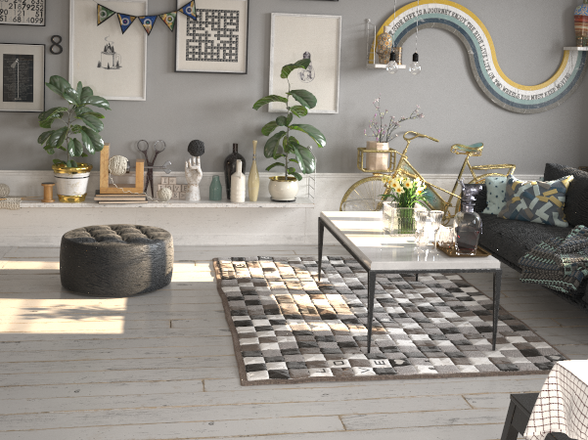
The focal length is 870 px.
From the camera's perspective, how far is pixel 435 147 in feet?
23.9

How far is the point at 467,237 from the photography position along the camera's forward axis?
469 cm

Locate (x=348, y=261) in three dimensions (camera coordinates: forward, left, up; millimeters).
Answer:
(6617, -416, -310)

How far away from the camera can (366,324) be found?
16.8 ft

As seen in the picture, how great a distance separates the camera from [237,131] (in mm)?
6999

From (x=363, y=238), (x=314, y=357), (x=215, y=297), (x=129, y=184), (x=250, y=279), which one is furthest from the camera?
(x=129, y=184)

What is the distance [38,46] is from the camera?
661 centimetres

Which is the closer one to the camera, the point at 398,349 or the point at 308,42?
the point at 398,349

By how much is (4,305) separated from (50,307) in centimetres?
28

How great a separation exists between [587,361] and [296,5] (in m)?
5.07

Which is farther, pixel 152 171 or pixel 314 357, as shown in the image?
pixel 152 171

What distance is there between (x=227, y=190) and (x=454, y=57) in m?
2.21

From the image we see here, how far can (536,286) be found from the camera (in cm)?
612

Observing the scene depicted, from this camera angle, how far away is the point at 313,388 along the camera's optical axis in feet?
13.8

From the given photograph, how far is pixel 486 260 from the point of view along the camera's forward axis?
15.2ft

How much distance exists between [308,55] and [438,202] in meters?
1.63

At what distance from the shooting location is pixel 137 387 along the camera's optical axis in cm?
416

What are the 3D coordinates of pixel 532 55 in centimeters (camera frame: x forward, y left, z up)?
(726, -205, 141)

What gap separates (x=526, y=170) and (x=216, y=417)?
4.48 meters

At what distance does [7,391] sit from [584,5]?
545 cm

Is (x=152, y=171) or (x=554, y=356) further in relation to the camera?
(x=152, y=171)

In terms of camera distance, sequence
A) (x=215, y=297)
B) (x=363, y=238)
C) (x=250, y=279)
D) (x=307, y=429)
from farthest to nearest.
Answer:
(x=250, y=279), (x=215, y=297), (x=363, y=238), (x=307, y=429)

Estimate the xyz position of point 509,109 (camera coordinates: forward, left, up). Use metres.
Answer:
(7.28, -1.84, 0.94)
